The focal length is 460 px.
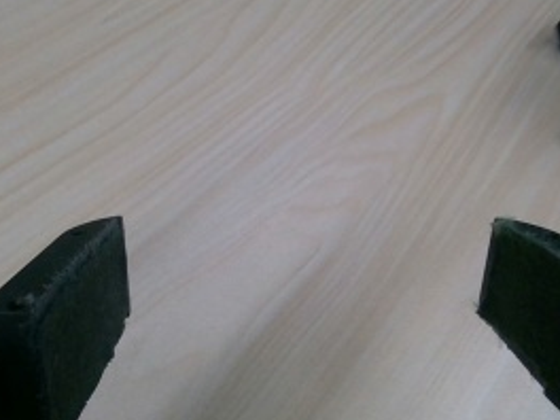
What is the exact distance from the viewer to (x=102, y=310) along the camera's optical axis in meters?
0.085

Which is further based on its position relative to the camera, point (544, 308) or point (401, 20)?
point (401, 20)

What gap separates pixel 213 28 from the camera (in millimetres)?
286

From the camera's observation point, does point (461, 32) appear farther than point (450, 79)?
Yes

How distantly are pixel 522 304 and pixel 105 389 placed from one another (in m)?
0.151

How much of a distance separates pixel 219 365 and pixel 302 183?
0.318 ft

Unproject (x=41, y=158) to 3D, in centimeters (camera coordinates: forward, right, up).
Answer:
(22.5, -11.9, 2.6)

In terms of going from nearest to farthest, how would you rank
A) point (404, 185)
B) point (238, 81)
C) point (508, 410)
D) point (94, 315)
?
point (94, 315) → point (508, 410) → point (404, 185) → point (238, 81)

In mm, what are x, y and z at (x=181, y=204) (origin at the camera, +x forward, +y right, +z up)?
(219, -47, 2)

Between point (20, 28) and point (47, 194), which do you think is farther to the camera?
point (20, 28)

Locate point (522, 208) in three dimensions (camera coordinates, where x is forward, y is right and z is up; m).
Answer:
(0.238, 0.123, 0.000)

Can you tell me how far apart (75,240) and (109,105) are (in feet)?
0.601

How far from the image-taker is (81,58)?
0.864ft

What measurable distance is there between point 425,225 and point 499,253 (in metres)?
0.135

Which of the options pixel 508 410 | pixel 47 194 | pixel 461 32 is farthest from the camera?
pixel 461 32

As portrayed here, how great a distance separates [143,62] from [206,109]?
5.2cm

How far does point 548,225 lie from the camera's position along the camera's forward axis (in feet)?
0.765

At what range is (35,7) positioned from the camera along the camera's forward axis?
282 mm

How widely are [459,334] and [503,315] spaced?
4.56 inches

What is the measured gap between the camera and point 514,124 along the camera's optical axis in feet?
0.880

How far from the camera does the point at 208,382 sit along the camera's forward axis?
0.586 ft

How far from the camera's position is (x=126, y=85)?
0.255m

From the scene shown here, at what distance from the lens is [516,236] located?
0.089 meters
